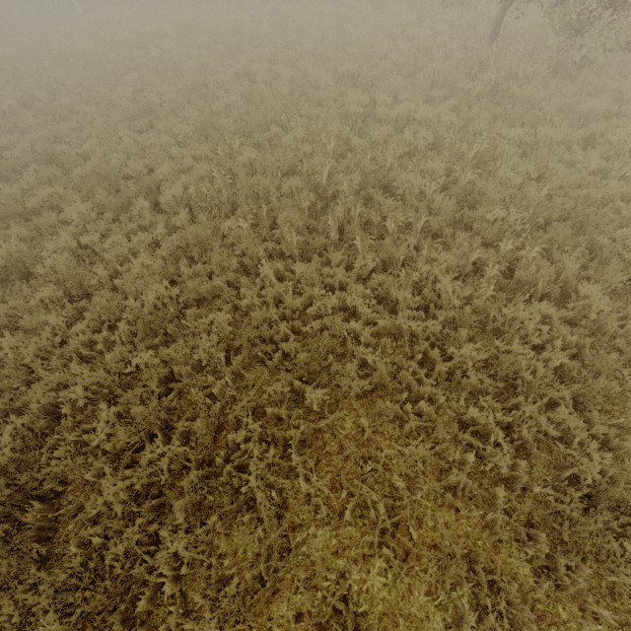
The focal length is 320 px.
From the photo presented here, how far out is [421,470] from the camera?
13.1 ft

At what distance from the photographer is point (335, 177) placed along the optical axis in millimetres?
7316

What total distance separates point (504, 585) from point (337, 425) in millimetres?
2281

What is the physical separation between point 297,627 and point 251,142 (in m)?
10.0

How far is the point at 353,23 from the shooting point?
14.2 m

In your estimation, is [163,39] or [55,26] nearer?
[163,39]

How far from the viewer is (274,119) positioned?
391 inches

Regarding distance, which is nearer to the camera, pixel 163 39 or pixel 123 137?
pixel 123 137

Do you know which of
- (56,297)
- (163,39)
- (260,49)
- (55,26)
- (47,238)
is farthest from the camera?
(55,26)

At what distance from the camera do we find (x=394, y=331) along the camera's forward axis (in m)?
5.16

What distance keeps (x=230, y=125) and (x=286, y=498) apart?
10325mm

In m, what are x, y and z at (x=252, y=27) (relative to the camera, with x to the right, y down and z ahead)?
(-3.00, -13.84, 15.14)

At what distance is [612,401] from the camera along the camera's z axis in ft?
12.5

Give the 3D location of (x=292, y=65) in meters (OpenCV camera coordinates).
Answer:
(-0.91, -9.81, 12.38)

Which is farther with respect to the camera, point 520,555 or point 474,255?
point 474,255

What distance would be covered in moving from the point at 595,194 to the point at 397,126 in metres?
4.71

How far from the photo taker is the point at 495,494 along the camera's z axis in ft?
11.9

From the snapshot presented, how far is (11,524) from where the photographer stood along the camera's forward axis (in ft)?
13.3

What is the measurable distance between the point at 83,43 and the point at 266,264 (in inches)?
825

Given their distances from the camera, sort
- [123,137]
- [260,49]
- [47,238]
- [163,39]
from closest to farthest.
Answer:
1. [47,238]
2. [123,137]
3. [260,49]
4. [163,39]

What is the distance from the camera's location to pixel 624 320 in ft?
15.9

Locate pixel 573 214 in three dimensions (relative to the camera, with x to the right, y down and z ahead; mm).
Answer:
(4740, -1858, 5801)

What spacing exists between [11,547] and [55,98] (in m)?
16.0
